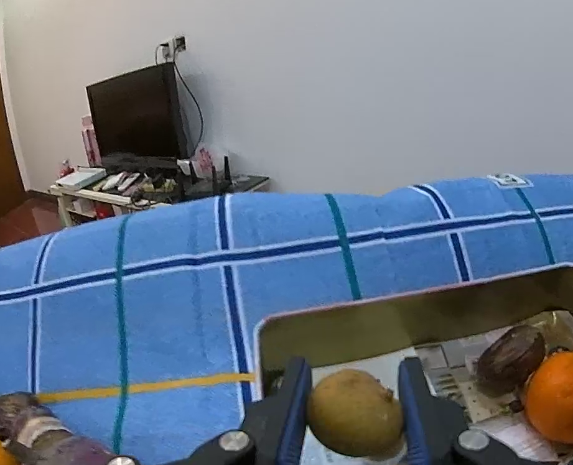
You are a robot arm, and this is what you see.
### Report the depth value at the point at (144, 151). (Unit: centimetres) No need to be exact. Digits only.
178

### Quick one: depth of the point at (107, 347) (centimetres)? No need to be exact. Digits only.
22

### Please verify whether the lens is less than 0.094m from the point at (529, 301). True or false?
false

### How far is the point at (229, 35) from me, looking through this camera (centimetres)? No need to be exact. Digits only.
141

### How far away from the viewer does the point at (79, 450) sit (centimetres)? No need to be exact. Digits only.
13

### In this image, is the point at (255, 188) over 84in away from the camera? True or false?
false

